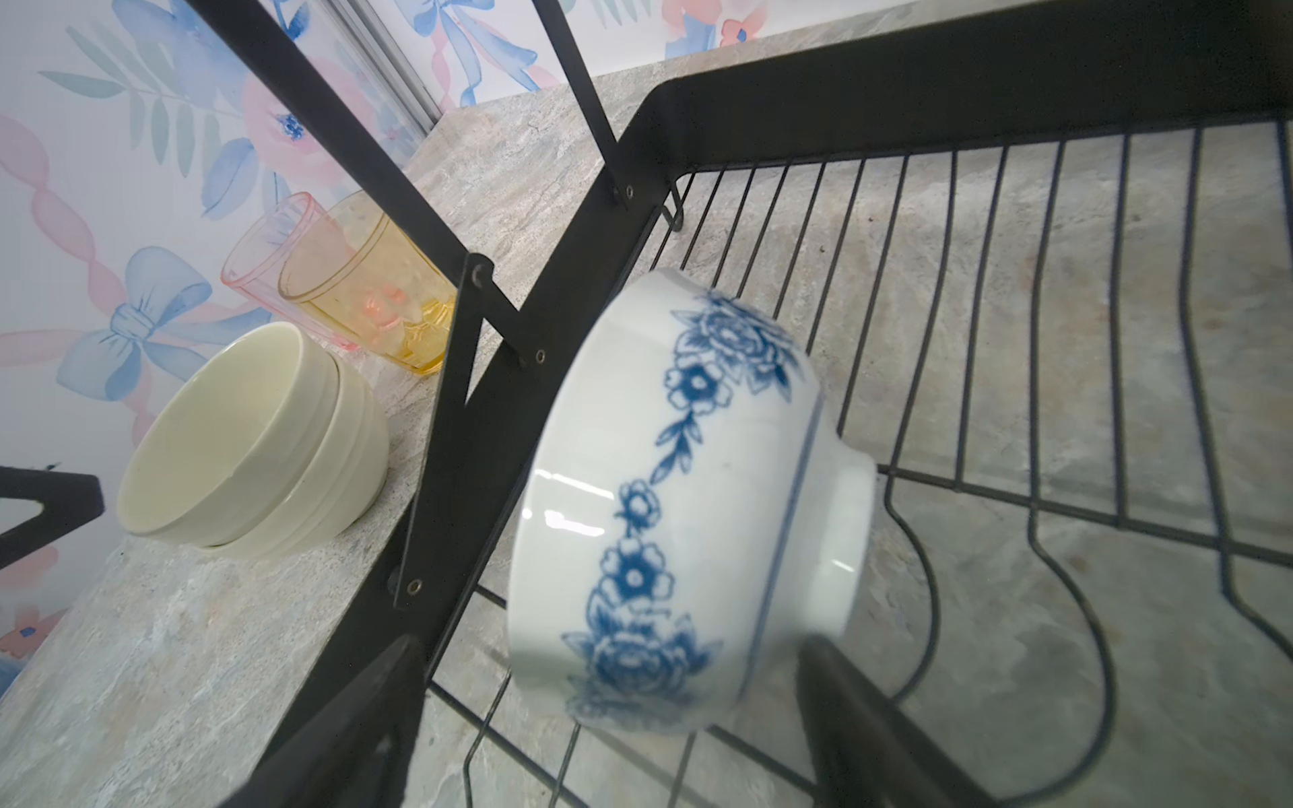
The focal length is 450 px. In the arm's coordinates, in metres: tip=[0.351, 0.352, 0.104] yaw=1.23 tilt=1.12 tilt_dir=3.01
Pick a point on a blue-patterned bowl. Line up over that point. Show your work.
Blue-patterned bowl: pixel (685, 503)
Where the gripper would land: (606, 663)
Gap right in the picture ≈ 0.027 m
Gap up in the picture ≈ 0.018 m
Picture right, in the arm's axes = (cos(yaw), sin(yaw)) = (cos(1.23), sin(1.23)) = (0.334, 0.942)
Picture up, in the arm's axes = (-sin(yaw), cos(yaw)) = (-0.942, 0.334)
Move = gap right * picture right + gap up * picture up = 0.027 * (0.334, 0.942) + 0.018 * (-0.942, 0.334) = (-0.008, 0.031) m
Goal = tip + move = (0.351, 0.352) + (-0.008, 0.031) = (0.343, 0.383) m
Length of the move = sqrt((-0.008)^2 + 0.031^2) = 0.032 m
Already lined up (within 0.02 m)? 0.032 >= 0.02, so no
